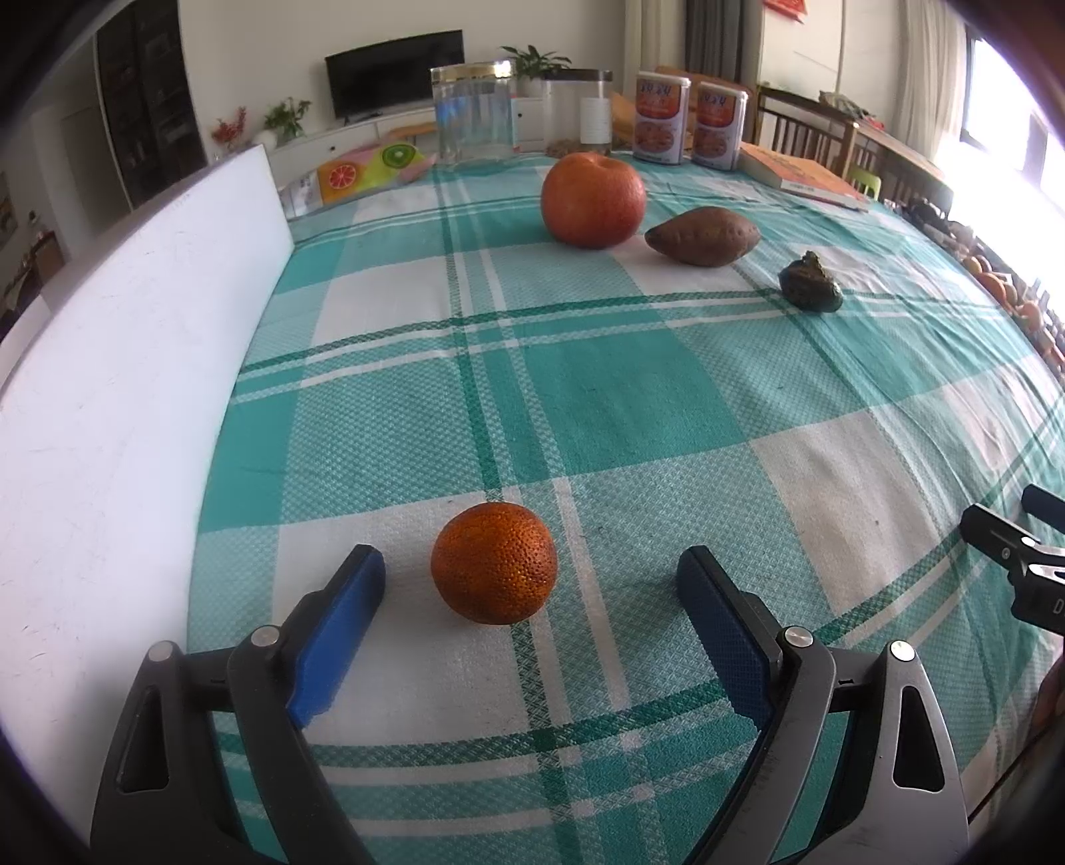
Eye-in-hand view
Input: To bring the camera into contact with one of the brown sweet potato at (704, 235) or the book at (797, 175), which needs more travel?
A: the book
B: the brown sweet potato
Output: A
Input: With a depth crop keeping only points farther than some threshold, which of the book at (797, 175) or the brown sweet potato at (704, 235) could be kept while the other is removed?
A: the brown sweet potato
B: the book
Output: B
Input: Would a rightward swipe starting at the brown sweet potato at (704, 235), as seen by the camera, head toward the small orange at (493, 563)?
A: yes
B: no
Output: B
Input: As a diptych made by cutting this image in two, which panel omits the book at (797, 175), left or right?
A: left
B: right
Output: A
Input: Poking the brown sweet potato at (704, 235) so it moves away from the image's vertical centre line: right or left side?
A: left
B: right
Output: A
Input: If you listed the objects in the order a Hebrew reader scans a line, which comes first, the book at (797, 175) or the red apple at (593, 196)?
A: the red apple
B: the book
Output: B
